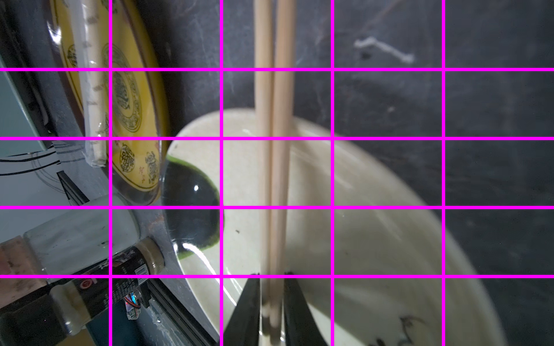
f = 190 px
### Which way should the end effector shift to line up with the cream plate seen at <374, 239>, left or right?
Right

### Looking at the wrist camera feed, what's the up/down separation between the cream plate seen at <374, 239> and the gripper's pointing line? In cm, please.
Up 4.3 centimeters

